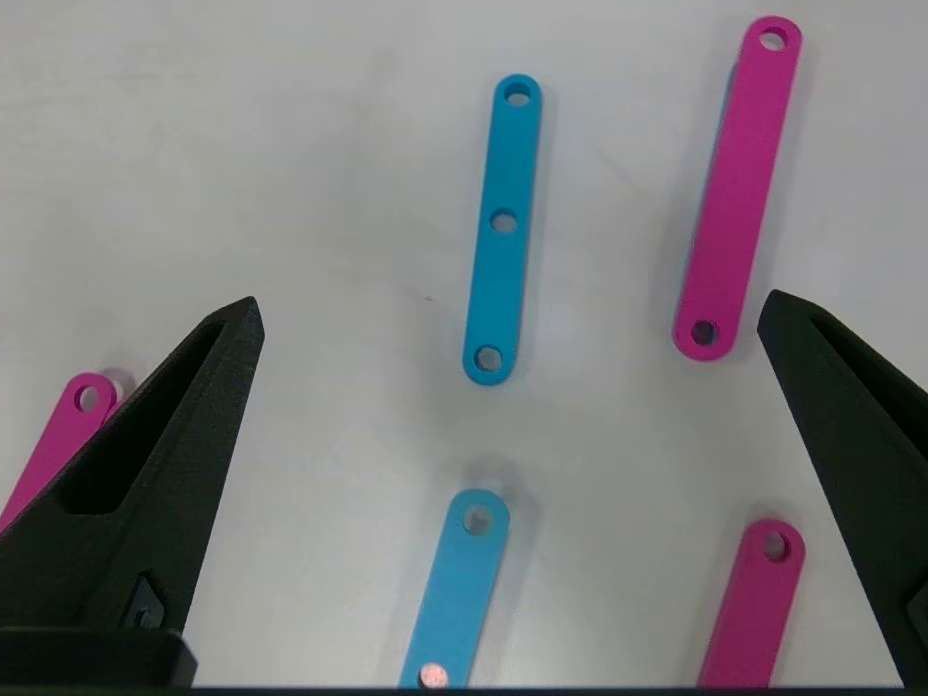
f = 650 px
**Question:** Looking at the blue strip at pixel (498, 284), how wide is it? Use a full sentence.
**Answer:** From the image, the width of the blue strip at pixel (498, 284) is estimated at 18 mm.

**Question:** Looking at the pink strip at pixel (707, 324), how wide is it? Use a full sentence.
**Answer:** From the image, the width of the pink strip at pixel (707, 324) is estimated at 20 mm.

